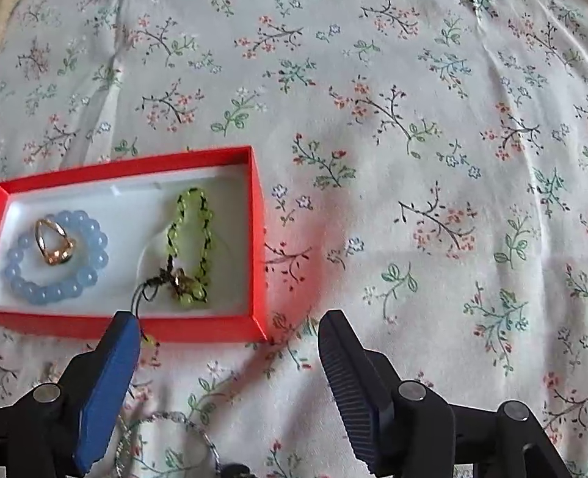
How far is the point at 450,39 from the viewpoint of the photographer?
284 millimetres

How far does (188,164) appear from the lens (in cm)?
20.4

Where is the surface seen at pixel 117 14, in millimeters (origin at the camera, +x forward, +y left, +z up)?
(309, 176, 237)

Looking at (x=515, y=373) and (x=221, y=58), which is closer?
(x=515, y=373)

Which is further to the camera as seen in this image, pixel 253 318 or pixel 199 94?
pixel 199 94

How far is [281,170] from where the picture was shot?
25.7cm

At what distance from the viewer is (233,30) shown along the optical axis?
304 mm

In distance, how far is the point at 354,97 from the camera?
10.59 inches

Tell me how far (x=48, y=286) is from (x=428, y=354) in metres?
0.220

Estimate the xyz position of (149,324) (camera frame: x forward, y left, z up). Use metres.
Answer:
(0.167, 0.068, -0.042)

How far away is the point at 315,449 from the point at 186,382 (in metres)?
0.082

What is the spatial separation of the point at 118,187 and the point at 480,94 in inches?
11.05

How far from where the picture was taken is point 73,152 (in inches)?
10.48

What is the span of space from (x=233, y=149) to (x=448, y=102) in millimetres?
179

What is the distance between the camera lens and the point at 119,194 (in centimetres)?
21.1

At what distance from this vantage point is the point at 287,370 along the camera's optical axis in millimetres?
196

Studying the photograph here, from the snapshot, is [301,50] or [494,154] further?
[301,50]

